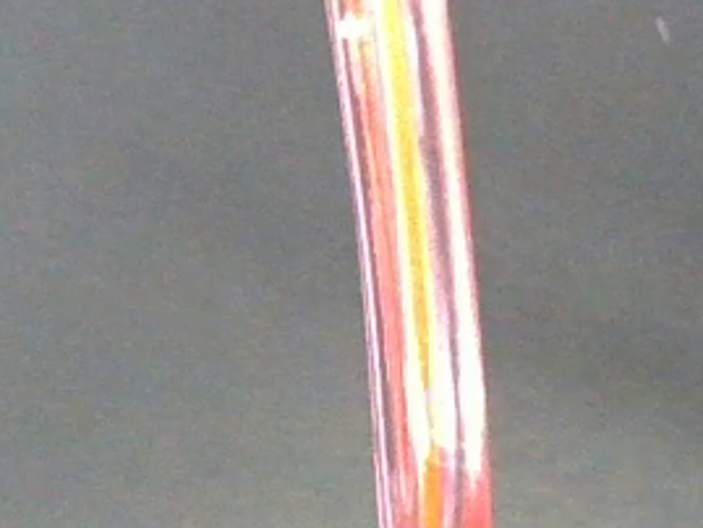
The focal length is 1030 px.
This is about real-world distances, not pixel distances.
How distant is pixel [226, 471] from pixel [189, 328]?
3.6 centimeters.

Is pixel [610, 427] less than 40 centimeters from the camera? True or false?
True.

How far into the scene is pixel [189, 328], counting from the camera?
25.3 centimeters.

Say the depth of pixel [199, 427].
24.6 centimeters.

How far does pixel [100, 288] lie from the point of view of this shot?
26.3 centimeters.

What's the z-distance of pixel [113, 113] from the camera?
27.3 centimeters.

